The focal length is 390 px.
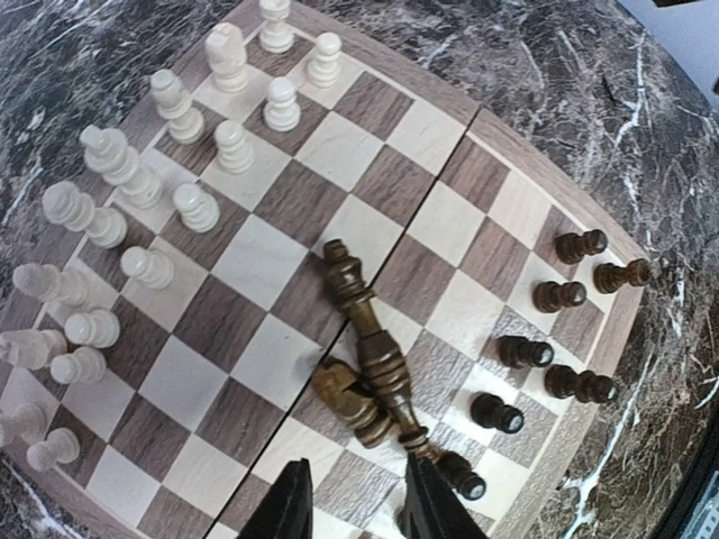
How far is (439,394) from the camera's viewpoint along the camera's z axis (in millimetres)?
160

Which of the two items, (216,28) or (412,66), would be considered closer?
(216,28)

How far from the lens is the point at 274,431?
0.148 m

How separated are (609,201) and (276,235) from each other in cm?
21.6

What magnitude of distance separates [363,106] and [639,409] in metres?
0.261

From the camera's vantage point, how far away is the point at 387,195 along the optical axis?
16.8 centimetres

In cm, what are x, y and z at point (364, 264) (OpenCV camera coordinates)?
(0.6, -0.3, 16.2)

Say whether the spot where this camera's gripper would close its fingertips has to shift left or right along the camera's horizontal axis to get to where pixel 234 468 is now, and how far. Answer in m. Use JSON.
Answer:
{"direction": "left", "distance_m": 0.051}

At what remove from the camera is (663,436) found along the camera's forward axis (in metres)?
0.202

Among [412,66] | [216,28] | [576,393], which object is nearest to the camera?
[216,28]

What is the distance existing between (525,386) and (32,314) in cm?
23.8

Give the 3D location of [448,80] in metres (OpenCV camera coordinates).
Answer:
(0.060, -0.117, 0.211)

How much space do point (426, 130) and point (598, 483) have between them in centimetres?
24.3

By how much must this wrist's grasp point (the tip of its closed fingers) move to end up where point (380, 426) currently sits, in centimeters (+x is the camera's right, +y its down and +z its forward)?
(0.9, 0.5, 4.8)

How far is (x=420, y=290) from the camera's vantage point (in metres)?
0.164

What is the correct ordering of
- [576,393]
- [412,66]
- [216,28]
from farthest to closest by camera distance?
[412,66] → [576,393] → [216,28]

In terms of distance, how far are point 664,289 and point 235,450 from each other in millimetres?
293

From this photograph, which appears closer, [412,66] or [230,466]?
[230,466]

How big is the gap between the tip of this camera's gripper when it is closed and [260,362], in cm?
7.3

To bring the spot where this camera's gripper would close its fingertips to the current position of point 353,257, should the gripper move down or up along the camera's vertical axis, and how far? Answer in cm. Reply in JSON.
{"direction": "up", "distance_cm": 5.9}

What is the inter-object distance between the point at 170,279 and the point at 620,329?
0.755 ft

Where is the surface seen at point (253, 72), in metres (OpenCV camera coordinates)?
(-0.047, -0.098, 0.168)

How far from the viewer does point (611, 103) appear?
0.232 m

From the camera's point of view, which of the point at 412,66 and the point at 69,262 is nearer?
the point at 69,262

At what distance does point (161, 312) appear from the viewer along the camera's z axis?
0.148 meters

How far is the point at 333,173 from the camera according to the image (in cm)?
16.6

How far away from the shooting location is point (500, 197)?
0.576 feet
